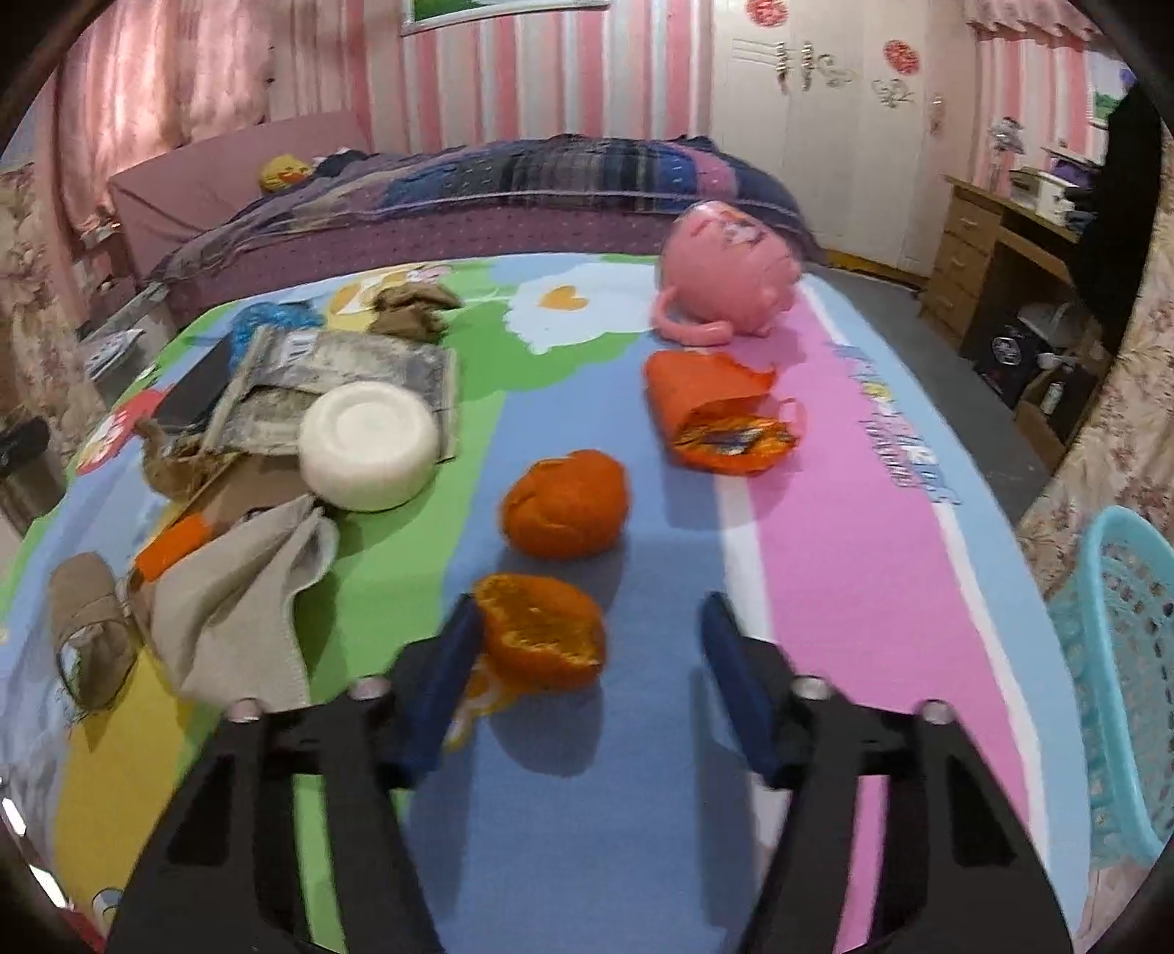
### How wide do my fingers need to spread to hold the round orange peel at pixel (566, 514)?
Approximately 42 millimeters

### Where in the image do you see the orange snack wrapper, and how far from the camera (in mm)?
(723, 426), 176 millimeters

